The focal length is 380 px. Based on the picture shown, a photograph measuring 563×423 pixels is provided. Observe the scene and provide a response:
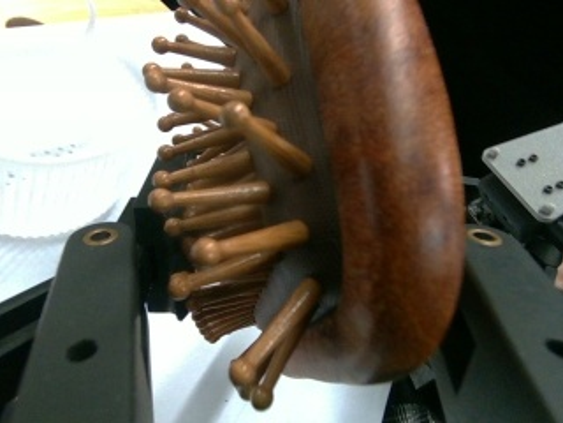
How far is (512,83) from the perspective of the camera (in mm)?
1041

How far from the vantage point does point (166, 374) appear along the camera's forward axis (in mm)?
251

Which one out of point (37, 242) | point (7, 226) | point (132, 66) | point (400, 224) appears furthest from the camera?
point (132, 66)

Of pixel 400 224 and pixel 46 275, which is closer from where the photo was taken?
pixel 400 224

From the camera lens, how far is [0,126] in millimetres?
244

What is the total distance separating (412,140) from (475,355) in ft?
0.134

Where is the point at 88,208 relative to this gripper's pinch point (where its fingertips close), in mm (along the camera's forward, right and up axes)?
(148, -130, -3)

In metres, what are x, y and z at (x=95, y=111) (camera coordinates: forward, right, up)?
(0.293, -0.149, 0.080)

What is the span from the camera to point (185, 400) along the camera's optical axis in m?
0.249

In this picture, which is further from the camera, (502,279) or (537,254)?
(537,254)

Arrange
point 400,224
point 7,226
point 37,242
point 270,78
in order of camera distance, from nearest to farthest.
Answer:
point 400,224 → point 270,78 → point 7,226 → point 37,242

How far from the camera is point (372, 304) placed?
0.062 metres

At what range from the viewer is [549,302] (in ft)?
0.227

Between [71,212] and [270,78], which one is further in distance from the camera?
[71,212]

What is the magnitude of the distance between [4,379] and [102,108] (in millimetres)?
269

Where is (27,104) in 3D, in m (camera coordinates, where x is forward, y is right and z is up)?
(0.252, -0.179, 0.075)

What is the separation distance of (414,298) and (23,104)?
0.948 feet

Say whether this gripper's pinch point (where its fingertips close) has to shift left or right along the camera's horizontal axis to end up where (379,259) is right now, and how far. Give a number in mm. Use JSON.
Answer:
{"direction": "right", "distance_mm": 20}

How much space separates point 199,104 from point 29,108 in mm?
238

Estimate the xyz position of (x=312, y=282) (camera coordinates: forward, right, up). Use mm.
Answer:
(78, 6, -14)

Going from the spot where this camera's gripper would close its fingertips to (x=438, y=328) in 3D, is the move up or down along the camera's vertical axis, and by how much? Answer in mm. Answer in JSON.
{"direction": "down", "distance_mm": 23}

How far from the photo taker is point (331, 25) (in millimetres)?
60

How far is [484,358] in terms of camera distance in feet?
0.220

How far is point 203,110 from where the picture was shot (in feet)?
0.287

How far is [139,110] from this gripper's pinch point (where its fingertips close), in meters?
0.211

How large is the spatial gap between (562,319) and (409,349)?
0.026 metres
